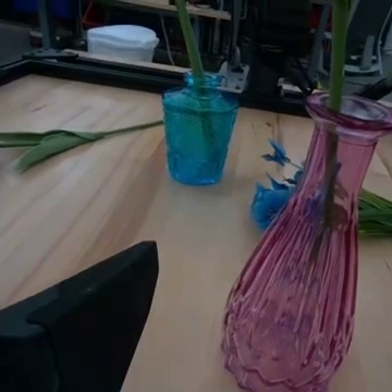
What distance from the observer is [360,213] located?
0.932 feet

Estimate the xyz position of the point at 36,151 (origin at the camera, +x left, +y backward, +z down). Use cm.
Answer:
(14.9, -36.3, -4.2)

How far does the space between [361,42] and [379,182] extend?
2608 mm

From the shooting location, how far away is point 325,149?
0.123 meters

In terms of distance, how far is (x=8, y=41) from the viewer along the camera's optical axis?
3658mm

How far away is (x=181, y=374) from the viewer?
187 millimetres

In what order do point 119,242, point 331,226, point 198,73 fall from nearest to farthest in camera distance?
1. point 331,226
2. point 119,242
3. point 198,73

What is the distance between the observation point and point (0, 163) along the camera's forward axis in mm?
359

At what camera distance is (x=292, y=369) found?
15.6 cm

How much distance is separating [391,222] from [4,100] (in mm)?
480

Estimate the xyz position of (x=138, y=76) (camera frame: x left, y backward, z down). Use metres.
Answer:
(0.087, -0.577, -0.187)

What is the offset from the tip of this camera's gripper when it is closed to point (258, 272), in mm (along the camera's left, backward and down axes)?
(0, -52, 15)

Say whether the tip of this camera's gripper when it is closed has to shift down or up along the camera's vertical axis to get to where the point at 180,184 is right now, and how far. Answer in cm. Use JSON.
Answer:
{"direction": "up", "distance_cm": 3.1}

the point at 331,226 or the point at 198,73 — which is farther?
the point at 198,73

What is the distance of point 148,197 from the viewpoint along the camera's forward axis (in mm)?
325

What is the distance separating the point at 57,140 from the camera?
38.2 centimetres

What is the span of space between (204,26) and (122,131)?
2.562 m

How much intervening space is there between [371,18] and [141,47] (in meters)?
1.695

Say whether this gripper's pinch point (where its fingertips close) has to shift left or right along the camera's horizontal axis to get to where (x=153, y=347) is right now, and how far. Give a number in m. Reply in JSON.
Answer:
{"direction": "left", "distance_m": 0.051}

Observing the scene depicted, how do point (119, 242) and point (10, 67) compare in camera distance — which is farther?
point (10, 67)

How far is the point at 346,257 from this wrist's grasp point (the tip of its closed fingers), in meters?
0.051

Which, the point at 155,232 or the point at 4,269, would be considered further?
the point at 155,232

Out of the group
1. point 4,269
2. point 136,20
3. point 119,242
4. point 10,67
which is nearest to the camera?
point 4,269

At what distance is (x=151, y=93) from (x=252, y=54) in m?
0.167

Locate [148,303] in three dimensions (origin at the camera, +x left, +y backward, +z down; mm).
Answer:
(13, -101, 30)

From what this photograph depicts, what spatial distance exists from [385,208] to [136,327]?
0.270 m

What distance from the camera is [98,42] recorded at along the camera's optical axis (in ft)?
6.797
